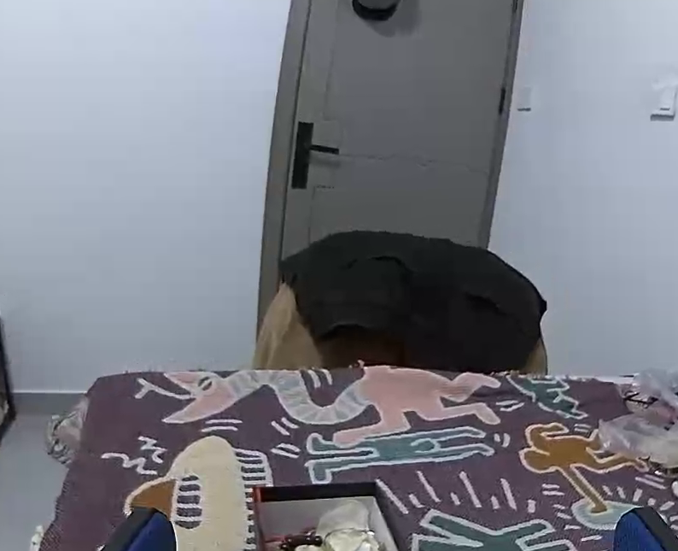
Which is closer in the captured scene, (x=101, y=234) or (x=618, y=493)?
(x=618, y=493)

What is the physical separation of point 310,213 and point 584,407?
53.05 inches

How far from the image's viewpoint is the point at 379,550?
0.360 meters

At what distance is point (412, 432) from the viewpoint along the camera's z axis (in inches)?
23.71

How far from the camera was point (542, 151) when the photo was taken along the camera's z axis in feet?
5.631

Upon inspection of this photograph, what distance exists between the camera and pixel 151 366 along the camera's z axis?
6.236 ft

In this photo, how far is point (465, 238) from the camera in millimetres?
2067

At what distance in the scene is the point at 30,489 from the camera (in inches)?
55.03

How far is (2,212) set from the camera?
1616mm

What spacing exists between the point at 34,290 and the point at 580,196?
6.226ft

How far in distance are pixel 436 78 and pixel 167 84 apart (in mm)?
963

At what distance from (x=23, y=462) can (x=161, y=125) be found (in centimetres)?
125.5

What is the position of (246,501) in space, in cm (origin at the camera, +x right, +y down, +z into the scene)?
(-9.0, 20.6, 45.1)

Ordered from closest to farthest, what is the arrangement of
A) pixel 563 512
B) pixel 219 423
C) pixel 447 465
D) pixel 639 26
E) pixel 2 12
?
pixel 563 512 → pixel 447 465 → pixel 219 423 → pixel 639 26 → pixel 2 12

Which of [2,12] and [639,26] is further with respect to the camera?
[2,12]

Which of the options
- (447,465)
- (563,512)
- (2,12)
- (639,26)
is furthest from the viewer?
(2,12)

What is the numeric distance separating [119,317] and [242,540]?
1.602 meters

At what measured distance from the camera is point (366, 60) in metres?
1.784

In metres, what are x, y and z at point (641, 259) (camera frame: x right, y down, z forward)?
(0.797, -0.067, 1.235)

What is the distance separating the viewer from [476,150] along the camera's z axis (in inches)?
77.81

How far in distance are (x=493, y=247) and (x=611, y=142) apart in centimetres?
75.0

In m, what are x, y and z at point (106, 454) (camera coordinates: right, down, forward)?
(-0.246, 0.175, 0.486)

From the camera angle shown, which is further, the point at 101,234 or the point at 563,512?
the point at 101,234
